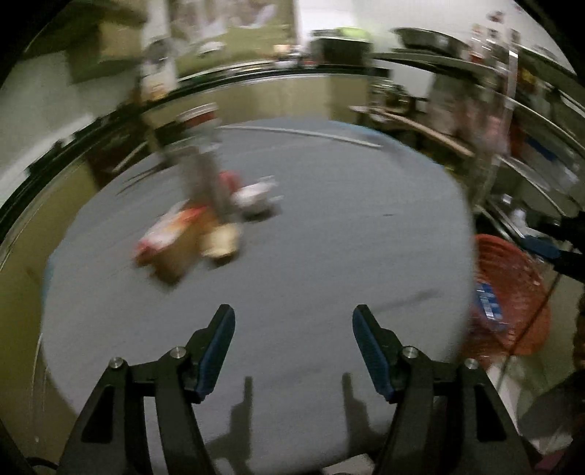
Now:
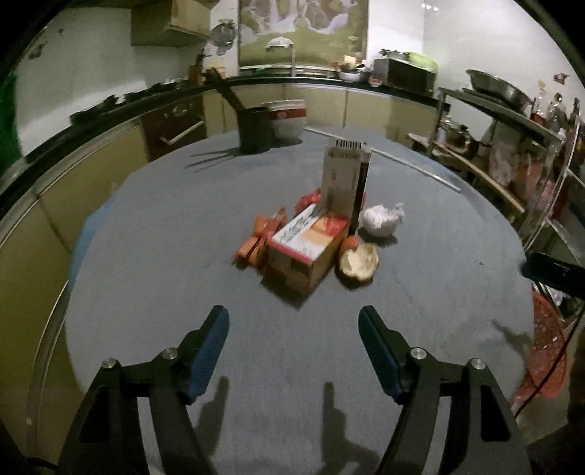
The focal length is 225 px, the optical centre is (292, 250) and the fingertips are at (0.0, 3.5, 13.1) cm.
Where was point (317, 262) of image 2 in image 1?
[171, 250]
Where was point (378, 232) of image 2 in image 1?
[248, 210]
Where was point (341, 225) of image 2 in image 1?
[197, 213]
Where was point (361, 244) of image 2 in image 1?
[225, 225]
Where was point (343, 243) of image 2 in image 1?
[203, 228]
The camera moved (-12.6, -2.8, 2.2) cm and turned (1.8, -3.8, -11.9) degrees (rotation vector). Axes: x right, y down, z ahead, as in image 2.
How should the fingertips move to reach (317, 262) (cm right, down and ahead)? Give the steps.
Match in image 1: (171, 250)
Lens distortion: too large to triangulate
Depth by eye ≈ 18.8 cm
Right of the camera = (x - centre x) * depth / focal length = (317 - 292) * 18.8 / 225 = 2.1 cm
Down from the camera = (y - centre y) * depth / focal length = (262 - 250) * 18.8 / 225 = 1.0 cm
Offset = (right, down, depth) - fingertips = (2.1, 1.0, 18.8) - (0.0, 3.5, 13.1) = (2.1, -2.5, 5.7) cm
Between the fingers? no
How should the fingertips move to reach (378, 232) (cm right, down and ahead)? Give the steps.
Match in image 1: (248, 210)
Lens distortion: small
Without the rotation = (248, 210) rotated by (-1.8, 3.8, 11.9) degrees = (272, 211)
Shift in x = 272 - 378 = -106 px
Pixels from centre = 272 - 292 = -20 px
Depth = (focal length * move right - pixels from centre * move ahead) / shift = (225 * (-12.6) - (-20) * 2.2) / (-106) = (-2835 - (-44)) / (-106) = -2791 / (-106) = 26.3 cm
Right of the camera ≈ 10.7 cm
Down from the camera ≈ -2.2 cm
Offset = (right, down, depth) - fingertips = (10.7, -2.2, 26.3) - (0.0, 3.5, 13.1) = (10.7, -5.7, 13.2) cm
Between the fingers? no
